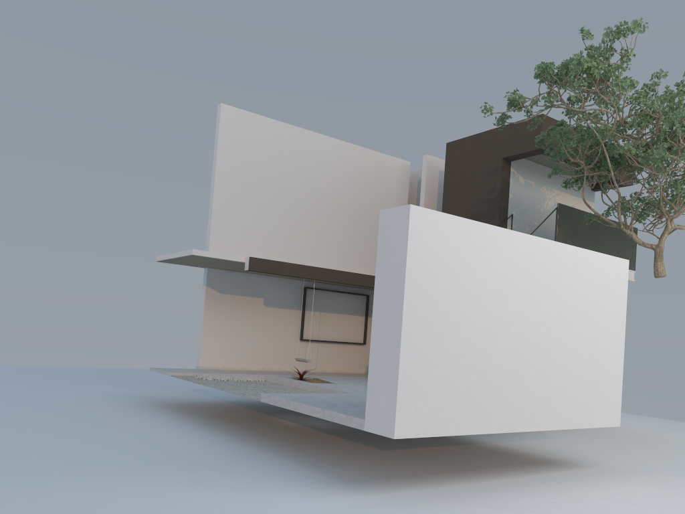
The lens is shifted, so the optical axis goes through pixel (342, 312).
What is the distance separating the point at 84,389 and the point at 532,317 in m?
10.3

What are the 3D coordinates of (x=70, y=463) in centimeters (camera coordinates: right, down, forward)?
(-301, 166, 653)

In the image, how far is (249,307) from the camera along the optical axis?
13.3 metres

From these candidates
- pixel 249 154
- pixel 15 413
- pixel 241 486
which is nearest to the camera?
pixel 241 486

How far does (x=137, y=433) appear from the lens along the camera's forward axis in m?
8.57

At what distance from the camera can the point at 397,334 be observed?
5963 mm

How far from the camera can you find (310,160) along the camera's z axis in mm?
14239

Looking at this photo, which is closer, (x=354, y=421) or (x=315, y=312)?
(x=354, y=421)

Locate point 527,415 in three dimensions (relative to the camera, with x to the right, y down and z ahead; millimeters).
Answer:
(2223, 1230, 7098)

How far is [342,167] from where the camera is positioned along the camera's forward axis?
1479cm

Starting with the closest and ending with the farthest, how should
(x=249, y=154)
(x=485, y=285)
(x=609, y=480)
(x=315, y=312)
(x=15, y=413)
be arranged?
(x=485, y=285) → (x=609, y=480) → (x=15, y=413) → (x=249, y=154) → (x=315, y=312)

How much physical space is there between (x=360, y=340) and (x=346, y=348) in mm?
467

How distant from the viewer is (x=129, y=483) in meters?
5.90

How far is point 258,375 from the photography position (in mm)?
12248

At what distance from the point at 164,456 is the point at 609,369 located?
6.00 m

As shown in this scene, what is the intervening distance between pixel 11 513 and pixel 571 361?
639cm

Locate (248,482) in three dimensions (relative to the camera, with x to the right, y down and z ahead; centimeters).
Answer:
(-100, 180, 629)

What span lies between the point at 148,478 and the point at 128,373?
41.8 ft

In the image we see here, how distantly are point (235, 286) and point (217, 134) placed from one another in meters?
3.35

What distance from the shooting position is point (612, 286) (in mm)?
8164

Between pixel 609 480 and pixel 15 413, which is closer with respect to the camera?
pixel 609 480

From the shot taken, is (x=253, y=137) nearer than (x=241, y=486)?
No

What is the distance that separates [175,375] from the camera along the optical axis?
11242 mm
